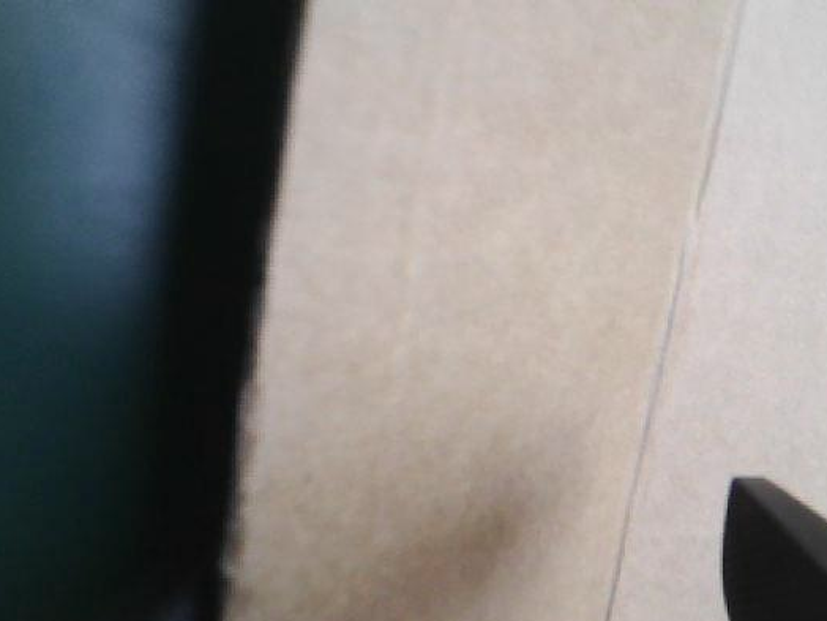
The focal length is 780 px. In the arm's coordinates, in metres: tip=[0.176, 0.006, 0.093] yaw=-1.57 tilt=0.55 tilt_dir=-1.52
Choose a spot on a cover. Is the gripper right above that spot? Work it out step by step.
Cover: pixel (71, 239)
Spot straight below the gripper: (432, 484)
Error right in the image ≈ -0.048 m
Error up in the image ≈ 0.050 m
Image right, in the arm's axes = (cos(yaw), sin(yaw)) = (cos(-1.57), sin(-1.57)) = (0.001, -1.000)
Image up, in the arm's axes = (-sin(yaw), cos(yaw)) = (1.000, 0.001)
Move = error right * image right + error up * image up = -0.048 * (0.001, -1.000) + 0.050 * (1.000, 0.001) = (0.050, 0.048) m
Goal = tip + move = (0.176, 0.006) + (0.050, 0.048) = (0.226, 0.054) m
Length of the move = sqrt(0.050^2 + 0.048^2) = 0.069 m
Lined up (within 0.02 m)? 0.069 >= 0.02, so no
